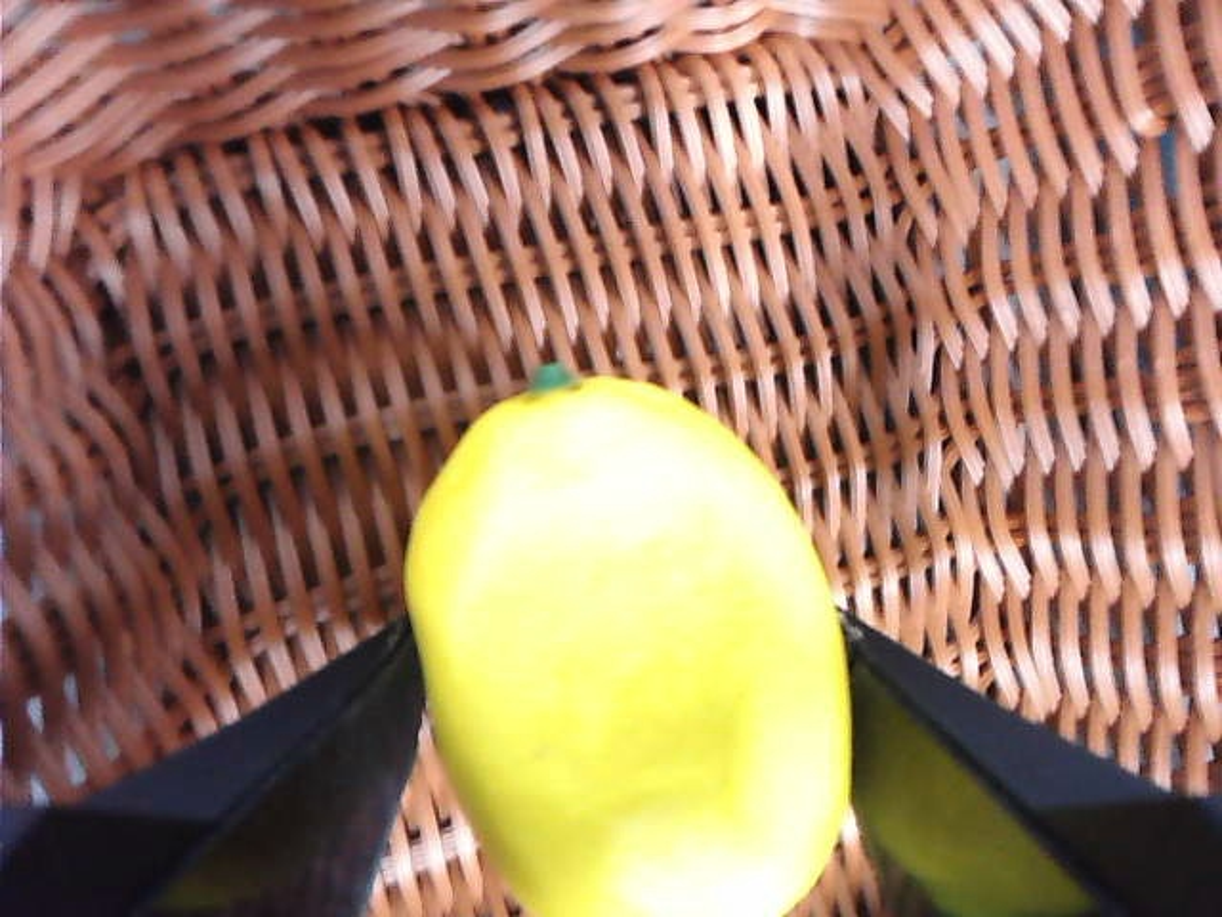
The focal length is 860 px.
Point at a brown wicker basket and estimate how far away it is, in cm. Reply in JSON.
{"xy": [858, 289], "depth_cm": 15.7}
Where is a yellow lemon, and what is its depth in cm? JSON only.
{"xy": [629, 667], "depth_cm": 10.1}
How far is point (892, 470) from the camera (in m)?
0.163
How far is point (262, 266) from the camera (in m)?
0.141
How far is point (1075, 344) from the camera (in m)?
0.140
